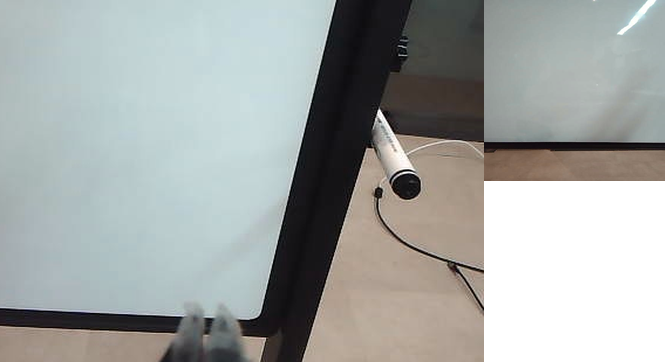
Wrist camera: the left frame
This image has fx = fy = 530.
The gripper's remaining advance to be level with the pen near (x=390, y=154) is 181 mm.
The horizontal offset in the image from the tool tip to the pen near (x=390, y=154) is 80 mm to the right.
